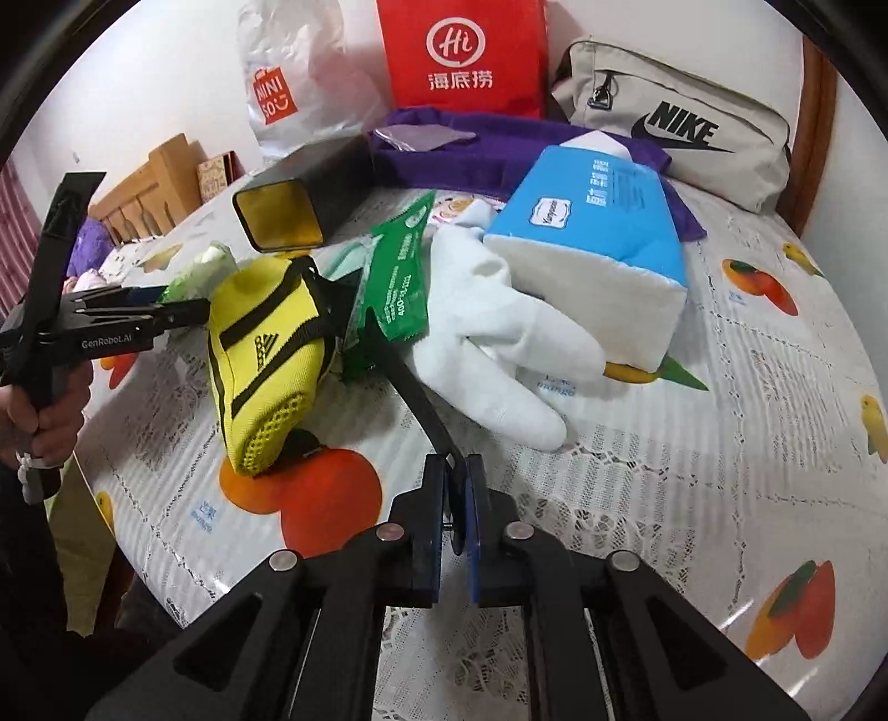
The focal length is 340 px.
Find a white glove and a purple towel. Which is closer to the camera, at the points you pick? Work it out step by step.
White glove: at (488, 329), depth ≈ 11.3 cm
Purple towel: at (492, 163), depth ≈ 24.3 cm
Comparison: 11.3 < 24.3
Closer: white glove
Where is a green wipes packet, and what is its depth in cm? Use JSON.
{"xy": [393, 289], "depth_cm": 14.8}
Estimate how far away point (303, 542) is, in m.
0.112
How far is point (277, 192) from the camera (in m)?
0.200
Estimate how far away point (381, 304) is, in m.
0.145
